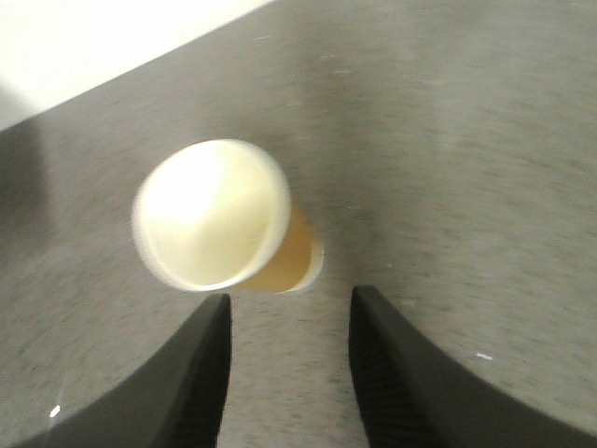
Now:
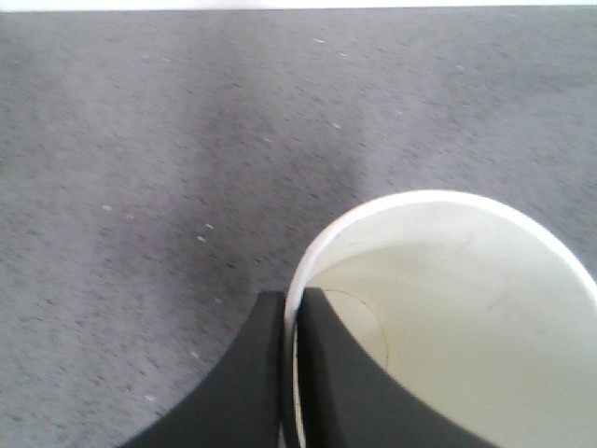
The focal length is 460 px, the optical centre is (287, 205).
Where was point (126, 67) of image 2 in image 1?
[151, 109]
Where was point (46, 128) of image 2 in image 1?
[109, 173]
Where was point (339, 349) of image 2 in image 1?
on the gripper
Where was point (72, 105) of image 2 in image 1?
[122, 151]
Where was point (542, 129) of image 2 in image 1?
[504, 32]
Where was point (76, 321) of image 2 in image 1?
[157, 303]
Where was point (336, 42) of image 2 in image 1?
[302, 25]
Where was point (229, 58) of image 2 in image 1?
[221, 73]
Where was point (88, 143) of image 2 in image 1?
[138, 175]
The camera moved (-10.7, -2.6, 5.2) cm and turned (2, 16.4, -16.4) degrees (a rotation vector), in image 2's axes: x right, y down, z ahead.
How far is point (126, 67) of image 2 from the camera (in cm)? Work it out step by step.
In image 1: (151, 109)
Lens distortion: small
Corrected for the turn = (151, 109) rotated by (-2, -16.4, 16.4) degrees = (31, 56)
Parallax in x = 31 - 126 = -95 px
Pixels from centre = 31 - 287 = -256 px
Depth = (focal length * move right - pixels from centre * move ahead) / parallax = (460 * (-10.7) - (-256) * 5.2) / (-95) = (-4922 - (-1331.2)) / (-95) = -3590.8 / (-95) = 37.8 cm
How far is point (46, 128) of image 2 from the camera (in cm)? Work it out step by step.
In image 1: (109, 173)
Lens distortion: small
Corrected for the turn = (109, 173) rotated by (-2, -16.4, 16.4) degrees = (-45, 107)
Parallax in x = -45 - 46 = -91 px
Pixels from centre = -45 - 287 = -332 px
Depth = (focal length * move right - pixels from centre * move ahead) / parallax = (460 * (-10.7) - (-332) * 5.2) / (-91) = (-4922 - (-1726.4)) / (-91) = -3195.6 / (-91) = 35.1 cm
